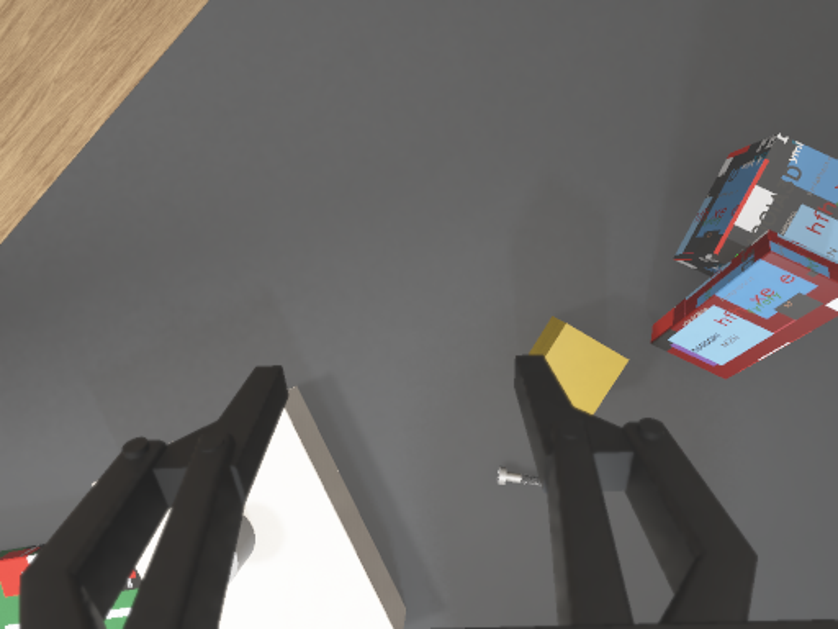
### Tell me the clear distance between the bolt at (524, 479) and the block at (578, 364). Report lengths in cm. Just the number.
4.5

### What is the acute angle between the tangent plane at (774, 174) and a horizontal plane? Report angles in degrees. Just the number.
0

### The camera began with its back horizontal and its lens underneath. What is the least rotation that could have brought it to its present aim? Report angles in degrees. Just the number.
7

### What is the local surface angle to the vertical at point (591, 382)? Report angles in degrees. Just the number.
90

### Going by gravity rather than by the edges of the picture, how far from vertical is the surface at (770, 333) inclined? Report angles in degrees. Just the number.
42

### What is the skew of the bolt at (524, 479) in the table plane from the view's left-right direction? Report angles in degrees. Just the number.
7

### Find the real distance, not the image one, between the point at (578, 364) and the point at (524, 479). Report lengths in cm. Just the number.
7.6

